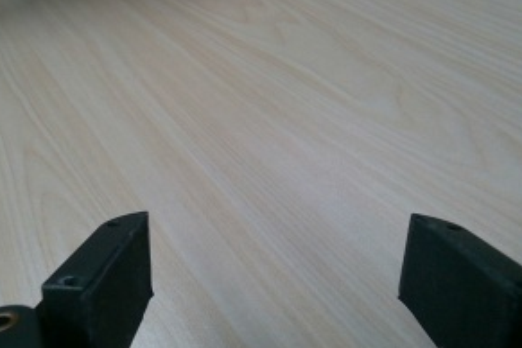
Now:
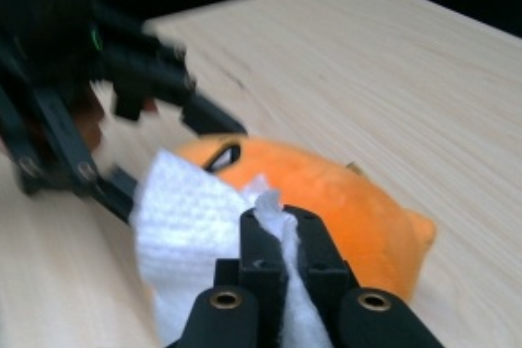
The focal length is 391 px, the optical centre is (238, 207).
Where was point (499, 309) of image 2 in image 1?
[448, 95]
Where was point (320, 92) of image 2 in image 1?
out of view
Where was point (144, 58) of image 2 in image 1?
out of view
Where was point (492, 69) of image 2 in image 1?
out of view
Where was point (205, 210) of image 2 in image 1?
out of view
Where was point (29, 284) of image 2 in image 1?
out of view
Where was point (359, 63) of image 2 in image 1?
out of view
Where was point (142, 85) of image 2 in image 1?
out of view
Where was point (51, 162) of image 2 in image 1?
out of view
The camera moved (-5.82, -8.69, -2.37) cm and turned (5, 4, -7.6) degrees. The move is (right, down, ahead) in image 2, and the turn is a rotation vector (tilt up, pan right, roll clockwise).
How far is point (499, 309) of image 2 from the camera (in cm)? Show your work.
Match in image 1: (448, 95)
Lens distortion: small
Corrected for the turn = (448, 95) rotated by (-5, -4, 7.6) degrees = (421, 159)
Parallax in y = 159 - 309 = -150 px
Pixels from centre = 159 - 207 = -48 px
Depth = (focal length * move down - pixels from centre * move ahead) / parallax = (391 * (-8.69) - (-48) * (-2.37)) / (-150) = (-3397.79 - 113.76) / (-150) = -3511.55 / (-150) = 23.4 cm
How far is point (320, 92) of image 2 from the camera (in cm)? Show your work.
Match in image 1: out of view, so can't triangulate
Depth: about 39.1 cm
